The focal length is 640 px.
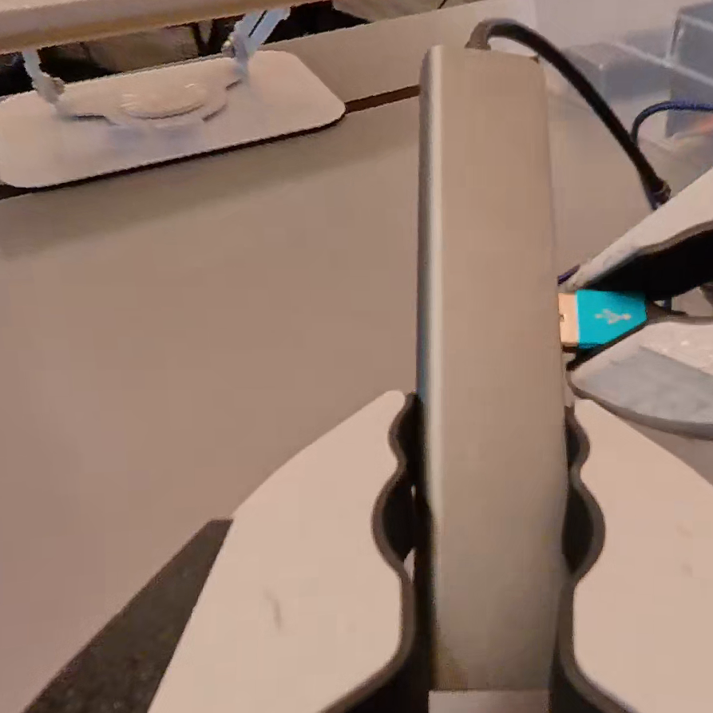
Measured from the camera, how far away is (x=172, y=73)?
58.5 cm

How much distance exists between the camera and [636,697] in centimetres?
5.8

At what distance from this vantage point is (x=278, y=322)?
333mm

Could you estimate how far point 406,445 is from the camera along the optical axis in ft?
0.384

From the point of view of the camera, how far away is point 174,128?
0.515m

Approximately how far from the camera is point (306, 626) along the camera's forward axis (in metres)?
0.075

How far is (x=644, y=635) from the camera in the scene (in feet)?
0.213

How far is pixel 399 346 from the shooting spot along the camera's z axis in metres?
0.307
